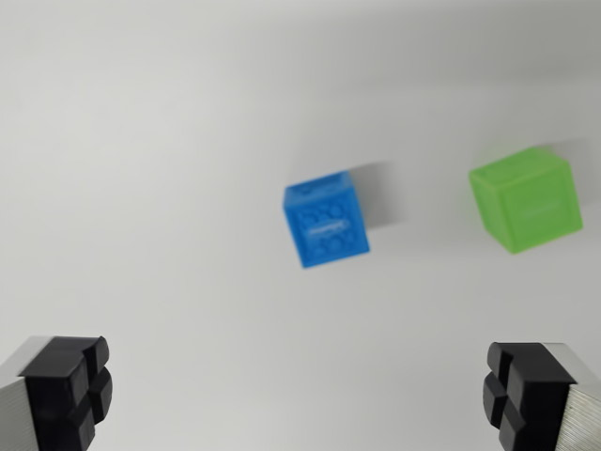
Query: How far into the scene is the surface at [137, 199], counting from the camera (centimeters)? Reply in plain English.
Result: The estimated depth of the surface at [137, 199] from the camera is 39.7 centimeters.
Query: From the camera, how far is the green cube at [525, 199] (centimeters)? Reply in plain English.
Result: Looking through the camera, the green cube at [525, 199] is about 33.9 centimeters away.
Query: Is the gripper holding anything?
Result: No, the gripper's fingers are empty.
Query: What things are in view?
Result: Two cubes, gripper fingers and a pale surface.
Query: Am I right that the blue cube at [326, 222] is closer to the camera than the surface at [54, 392], or not?
Result: No
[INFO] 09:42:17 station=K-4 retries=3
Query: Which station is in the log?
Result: Station K-4
Query: Of the surface at [529, 291] and the surface at [160, 40], which one is farther from the camera? Reply in plain English.
Result: Looking at the surface at [160, 40] and the surface at [529, 291], the one further back is the surface at [529, 291].
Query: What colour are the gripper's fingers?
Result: The gripper's fingers are mostly black.
